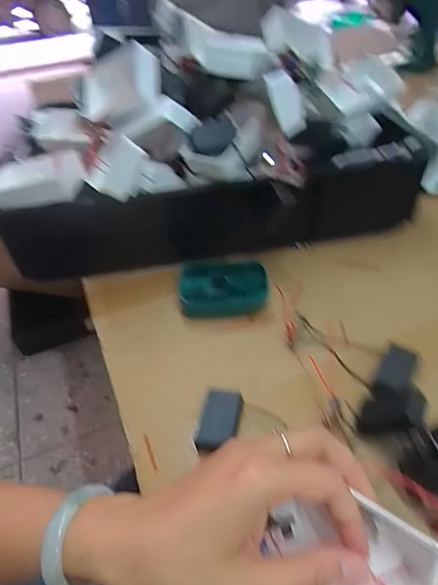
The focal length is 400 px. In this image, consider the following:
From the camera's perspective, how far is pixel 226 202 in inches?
17.22

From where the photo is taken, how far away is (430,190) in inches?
22.17

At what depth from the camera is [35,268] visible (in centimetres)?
44.0

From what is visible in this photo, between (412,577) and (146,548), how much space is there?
137 mm

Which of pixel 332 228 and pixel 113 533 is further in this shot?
pixel 332 228

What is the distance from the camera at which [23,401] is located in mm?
1256

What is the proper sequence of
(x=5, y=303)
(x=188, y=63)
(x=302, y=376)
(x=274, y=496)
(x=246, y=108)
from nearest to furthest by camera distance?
(x=274, y=496) < (x=302, y=376) < (x=246, y=108) < (x=188, y=63) < (x=5, y=303)

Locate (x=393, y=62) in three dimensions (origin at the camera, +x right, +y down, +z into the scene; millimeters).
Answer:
(495, -651, 1138)

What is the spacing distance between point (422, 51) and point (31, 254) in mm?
1222

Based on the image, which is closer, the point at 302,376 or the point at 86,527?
the point at 86,527

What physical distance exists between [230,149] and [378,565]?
1.129 ft

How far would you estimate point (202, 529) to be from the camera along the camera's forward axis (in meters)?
0.20

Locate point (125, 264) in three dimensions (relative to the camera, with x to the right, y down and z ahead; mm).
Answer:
(-110, -33, 474)

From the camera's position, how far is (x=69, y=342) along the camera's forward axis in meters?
1.37

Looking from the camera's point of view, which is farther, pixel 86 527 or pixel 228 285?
pixel 228 285

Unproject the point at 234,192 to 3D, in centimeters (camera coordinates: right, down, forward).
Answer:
(1.6, -10.7, 43.0)

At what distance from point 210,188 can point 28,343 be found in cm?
120.3

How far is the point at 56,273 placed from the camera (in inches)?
17.68

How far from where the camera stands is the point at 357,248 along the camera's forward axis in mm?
491

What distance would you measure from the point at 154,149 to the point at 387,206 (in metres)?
0.28

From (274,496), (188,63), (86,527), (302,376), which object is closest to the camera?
(274,496)

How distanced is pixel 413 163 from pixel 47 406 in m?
1.19

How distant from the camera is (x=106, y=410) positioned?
1.25 m
